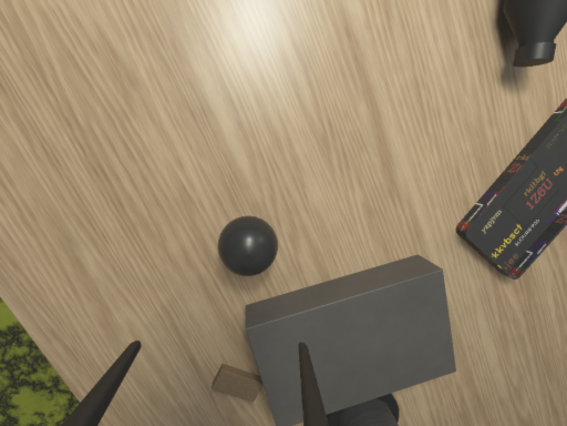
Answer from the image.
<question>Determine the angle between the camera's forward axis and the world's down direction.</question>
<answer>14°</answer>
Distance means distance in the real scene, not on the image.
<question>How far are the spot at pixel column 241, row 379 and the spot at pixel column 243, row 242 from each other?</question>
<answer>18 cm</answer>
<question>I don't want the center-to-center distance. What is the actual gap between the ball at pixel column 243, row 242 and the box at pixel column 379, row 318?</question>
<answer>4 cm</answer>
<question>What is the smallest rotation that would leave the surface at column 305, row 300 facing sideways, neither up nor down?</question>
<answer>0°</answer>
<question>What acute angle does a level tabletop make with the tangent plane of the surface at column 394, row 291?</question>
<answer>1°</answer>
